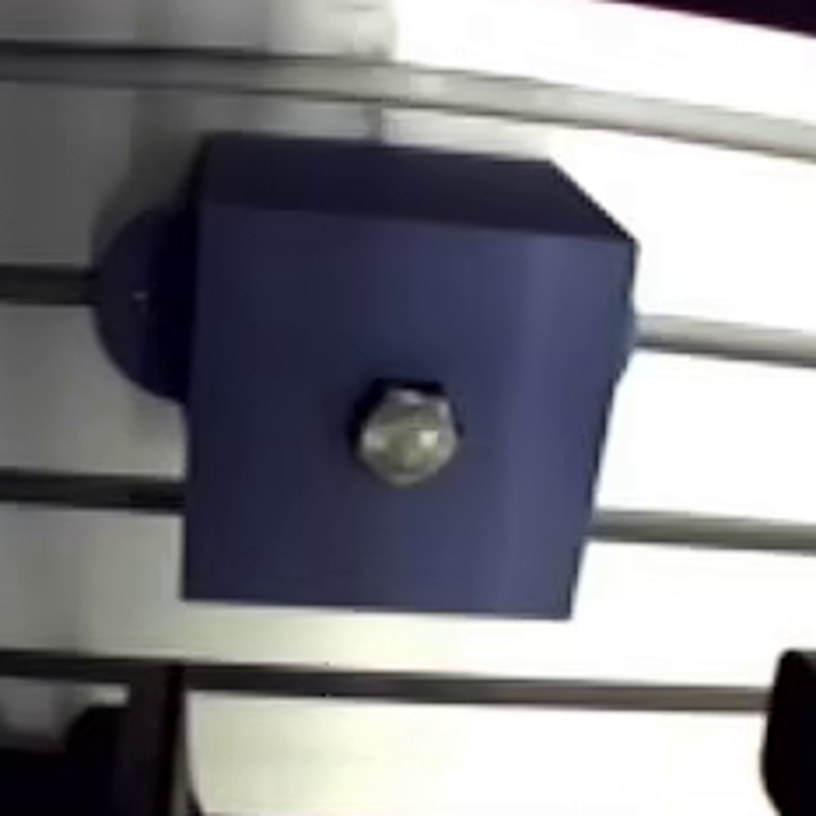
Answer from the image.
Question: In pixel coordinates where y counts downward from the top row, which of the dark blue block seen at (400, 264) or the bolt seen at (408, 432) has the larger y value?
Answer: the bolt

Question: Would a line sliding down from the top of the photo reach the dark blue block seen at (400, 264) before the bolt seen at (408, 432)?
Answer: yes

